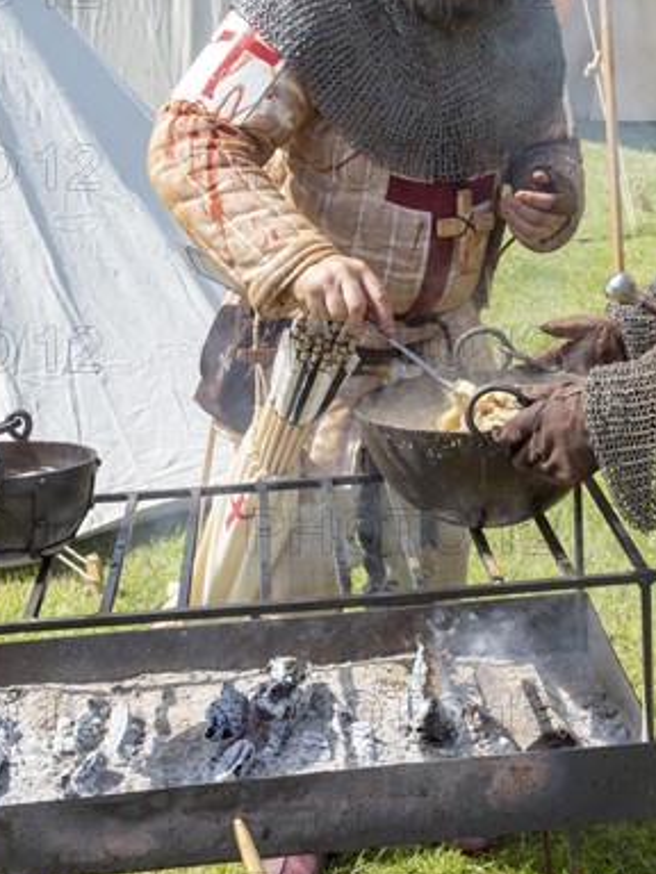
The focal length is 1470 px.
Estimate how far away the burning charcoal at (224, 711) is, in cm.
233.0
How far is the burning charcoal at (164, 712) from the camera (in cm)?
244.5
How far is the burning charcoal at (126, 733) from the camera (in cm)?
234.8
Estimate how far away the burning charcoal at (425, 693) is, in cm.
236.6
